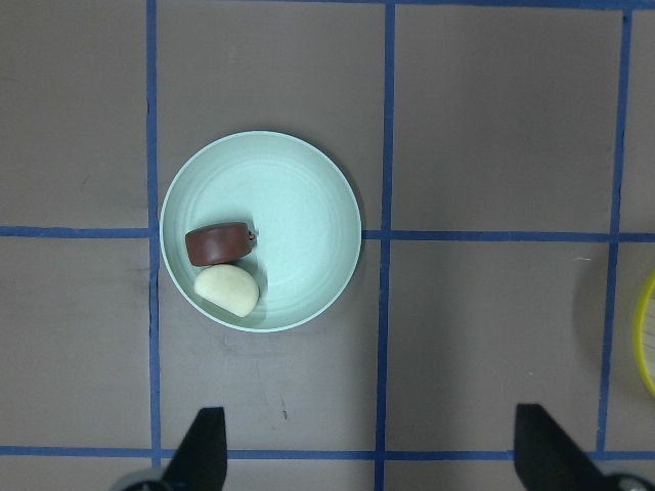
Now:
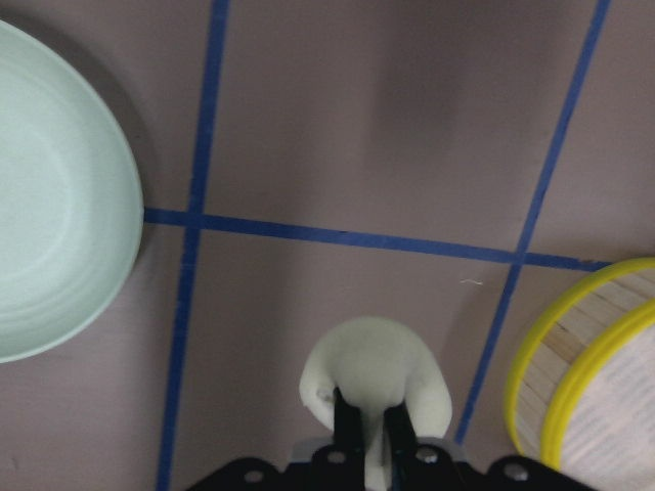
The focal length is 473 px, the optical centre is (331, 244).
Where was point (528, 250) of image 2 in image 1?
[619, 230]
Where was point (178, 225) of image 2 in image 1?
[376, 239]
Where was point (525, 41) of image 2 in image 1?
[578, 94]
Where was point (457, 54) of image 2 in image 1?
[535, 110]
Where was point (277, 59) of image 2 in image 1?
[425, 133]
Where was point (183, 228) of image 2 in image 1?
[379, 240]
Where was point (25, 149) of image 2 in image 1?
[293, 204]
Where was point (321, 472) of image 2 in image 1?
on the gripper
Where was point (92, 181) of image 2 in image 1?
[329, 217]
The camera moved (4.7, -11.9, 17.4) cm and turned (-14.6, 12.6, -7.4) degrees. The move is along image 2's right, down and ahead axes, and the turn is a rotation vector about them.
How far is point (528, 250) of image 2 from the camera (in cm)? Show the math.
Match in image 1: (619, 230)
Lens distortion: small
Corrected for the turn = (619, 230) rotated by (14.6, -12.6, 7.4) degrees = (504, 142)
Parallax in y = 142 - 250 = -108 px
Pixels from centre = 142 - 244 = -102 px
Depth = (focal length · move down - pixels from centre · move ahead) / parallax = (473 · (-11.9) - (-102) · 17.4) / (-108) = (-5628.7 - (-1774.8)) / (-108) = -3853.9 / (-108) = 35.7 cm
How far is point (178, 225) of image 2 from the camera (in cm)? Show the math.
Match in image 1: (376, 239)
Lens distortion: small
Corrected for the turn = (376, 239) rotated by (14.6, -12.6, 7.4) degrees = (279, 114)
Parallax in y = 114 - 225 = -111 px
Pixels from centre = 114 - 244 = -130 px
Depth = (focal length · move down - pixels from centre · move ahead) / parallax = (473 · (-11.9) - (-130) · 17.4) / (-111) = (-5628.7 - (-2262)) / (-111) = -3366.7 / (-111) = 30.3 cm
